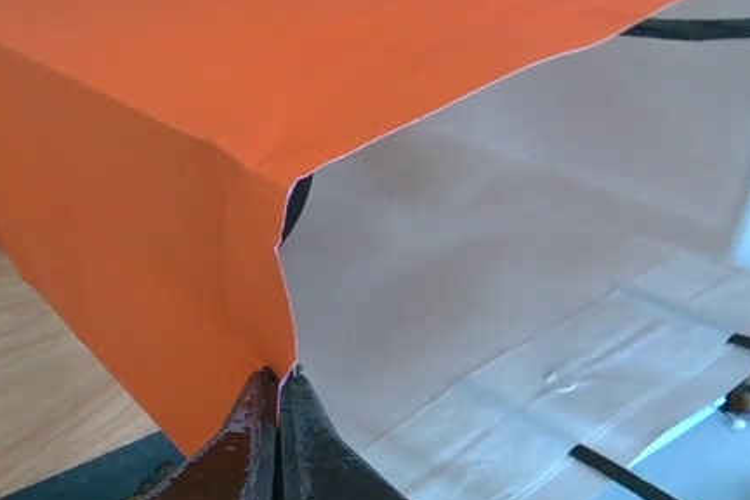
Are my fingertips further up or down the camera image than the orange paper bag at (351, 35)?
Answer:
down
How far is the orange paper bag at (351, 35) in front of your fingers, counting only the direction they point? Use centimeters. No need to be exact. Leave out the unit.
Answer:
7
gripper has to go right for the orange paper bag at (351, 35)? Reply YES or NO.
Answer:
YES
